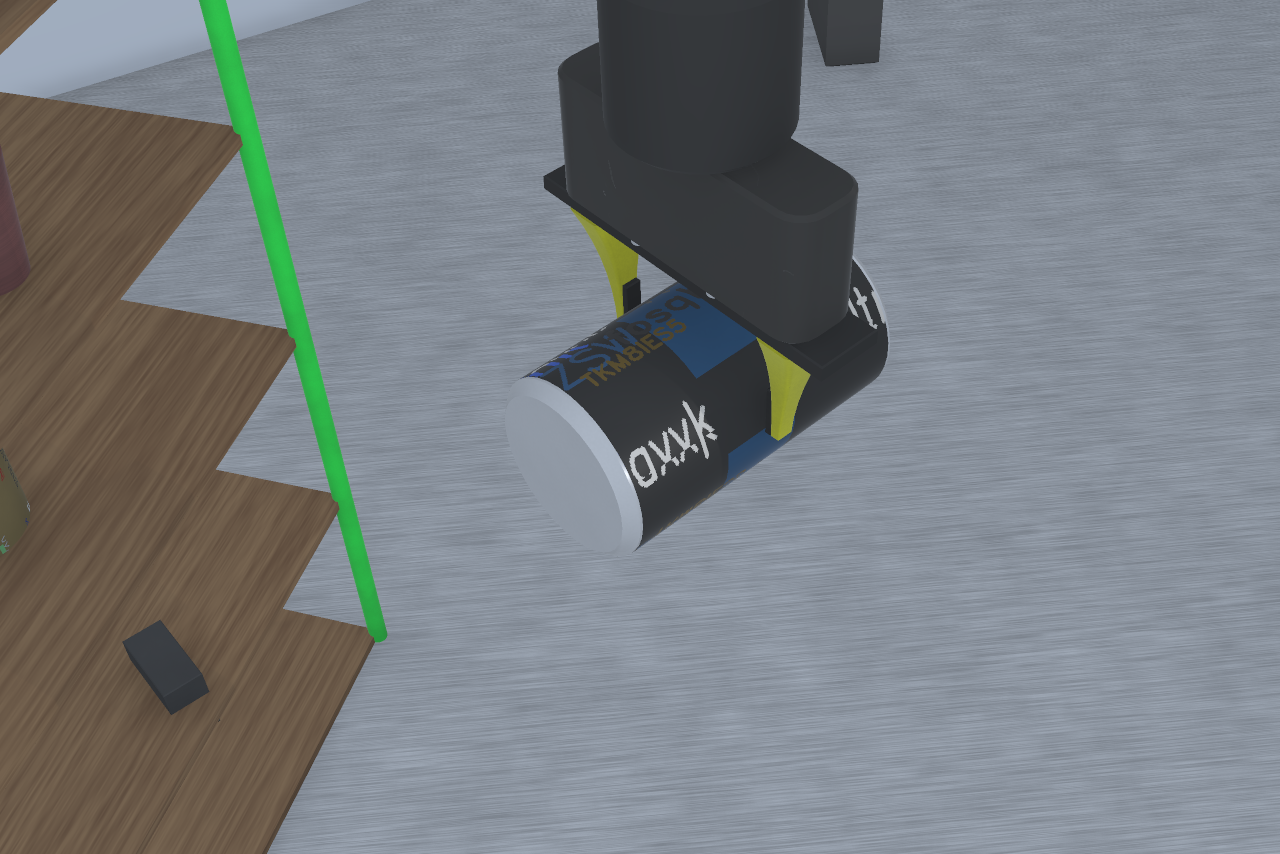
> Looking at this photo, what's the depth of the spot at 909,646?
That's 1.51 metres.
> What is the direct line distance between the can at 662,414 and the spot at 531,345?
Somewhere around 1.35 metres.
> Which is nearer to the camera, would you say: the spot at 531,345 or the spot at 149,573?
Going with the spot at 149,573.
> the depth at the can at 662,414?
Maybe 0.49 metres.
> How far from the spot at 638,397 is the spot at 687,27?
Looks like 0.13 metres.
